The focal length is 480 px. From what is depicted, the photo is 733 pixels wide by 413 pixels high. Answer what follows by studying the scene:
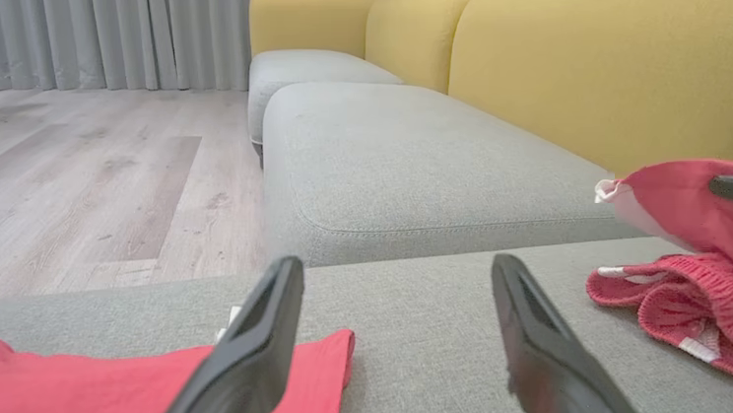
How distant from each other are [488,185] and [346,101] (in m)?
0.589

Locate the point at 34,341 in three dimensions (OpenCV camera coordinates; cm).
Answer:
(-20.7, 8.4, 30.3)

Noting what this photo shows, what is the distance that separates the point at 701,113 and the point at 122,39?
11.227ft

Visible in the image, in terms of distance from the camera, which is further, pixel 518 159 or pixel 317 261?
pixel 518 159

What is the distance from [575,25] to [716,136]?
422mm

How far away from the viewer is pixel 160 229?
132.2 centimetres

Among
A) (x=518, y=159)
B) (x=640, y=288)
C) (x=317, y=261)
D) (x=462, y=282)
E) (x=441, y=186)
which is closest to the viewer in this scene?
(x=640, y=288)

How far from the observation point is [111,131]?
226.8 centimetres

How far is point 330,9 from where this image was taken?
8.682 feet

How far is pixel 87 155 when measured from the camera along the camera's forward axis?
1.933m

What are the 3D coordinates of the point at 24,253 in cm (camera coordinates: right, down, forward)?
(-81.7, 11.4, 117.6)

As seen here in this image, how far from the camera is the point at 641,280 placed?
31.3cm

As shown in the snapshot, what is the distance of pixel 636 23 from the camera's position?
0.809 meters

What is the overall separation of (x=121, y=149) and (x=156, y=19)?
1610 mm

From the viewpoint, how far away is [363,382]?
0.255m

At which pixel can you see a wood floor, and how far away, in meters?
(10, 172), 1.719 meters

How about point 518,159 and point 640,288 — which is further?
point 518,159

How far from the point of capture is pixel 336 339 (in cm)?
26.0
